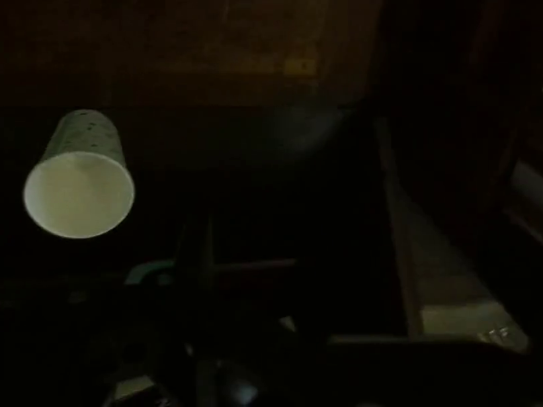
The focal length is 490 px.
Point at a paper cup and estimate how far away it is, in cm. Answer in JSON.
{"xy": [79, 187], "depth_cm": 47.5}
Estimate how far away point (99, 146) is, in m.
0.417
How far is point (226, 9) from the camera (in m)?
0.477
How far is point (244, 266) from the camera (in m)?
0.646
